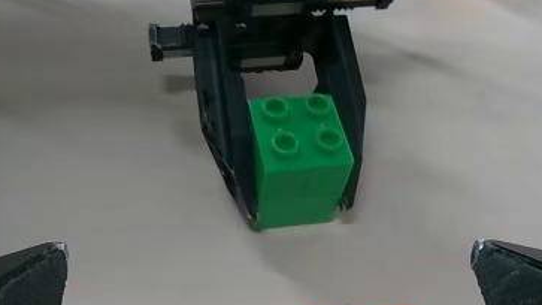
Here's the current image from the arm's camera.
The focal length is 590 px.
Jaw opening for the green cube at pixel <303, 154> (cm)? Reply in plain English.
The span of the green cube at pixel <303, 154> from edge to edge is 3.2 centimeters.

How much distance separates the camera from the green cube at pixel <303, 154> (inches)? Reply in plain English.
The estimated depth of the green cube at pixel <303, 154> from the camera is 7.7 inches.

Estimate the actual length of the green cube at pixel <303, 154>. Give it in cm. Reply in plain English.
The true length of the green cube at pixel <303, 154>, not its pixel size, is 4.5 centimeters.

